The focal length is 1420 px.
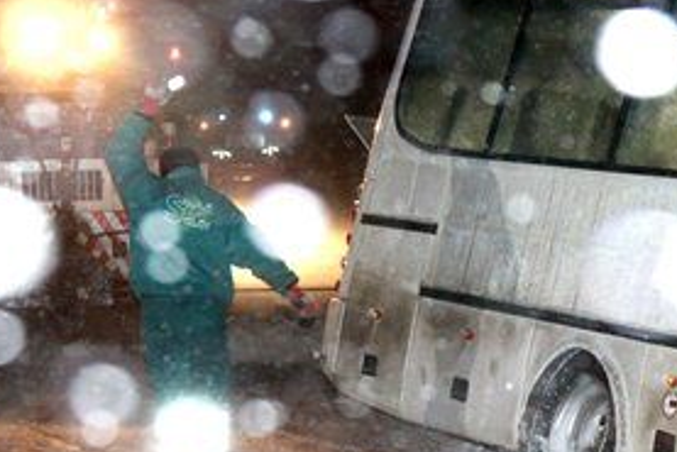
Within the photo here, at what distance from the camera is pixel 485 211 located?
9152 mm

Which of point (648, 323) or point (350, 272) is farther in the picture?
point (350, 272)

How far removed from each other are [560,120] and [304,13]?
61957mm

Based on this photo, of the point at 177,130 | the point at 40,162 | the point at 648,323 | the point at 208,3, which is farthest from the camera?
the point at 208,3

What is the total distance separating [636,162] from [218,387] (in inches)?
108

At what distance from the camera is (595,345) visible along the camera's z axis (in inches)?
321

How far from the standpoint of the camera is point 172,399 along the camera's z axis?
8.08 m

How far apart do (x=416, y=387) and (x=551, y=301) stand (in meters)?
1.33

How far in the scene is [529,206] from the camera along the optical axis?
8838 millimetres

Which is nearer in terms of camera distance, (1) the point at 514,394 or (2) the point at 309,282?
(1) the point at 514,394

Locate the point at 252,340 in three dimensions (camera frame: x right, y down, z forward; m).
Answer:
(-0.89, 1.20, 14.87)

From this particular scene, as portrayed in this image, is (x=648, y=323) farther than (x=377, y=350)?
No

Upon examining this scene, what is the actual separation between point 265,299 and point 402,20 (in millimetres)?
39727

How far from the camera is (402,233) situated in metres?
9.83

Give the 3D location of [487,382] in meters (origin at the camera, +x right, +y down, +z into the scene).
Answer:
(0.94, 0.98, 8.90)

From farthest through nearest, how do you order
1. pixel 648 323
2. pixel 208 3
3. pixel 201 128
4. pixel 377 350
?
pixel 208 3 → pixel 201 128 → pixel 377 350 → pixel 648 323

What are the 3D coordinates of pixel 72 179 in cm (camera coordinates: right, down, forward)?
(-314, -55, 1690)

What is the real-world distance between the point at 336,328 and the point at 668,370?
324 centimetres

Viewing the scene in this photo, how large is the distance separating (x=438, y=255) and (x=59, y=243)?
23.1 ft

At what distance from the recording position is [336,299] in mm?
10406

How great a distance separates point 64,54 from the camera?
695 inches

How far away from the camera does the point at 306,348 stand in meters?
14.6

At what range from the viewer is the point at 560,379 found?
8.55 metres
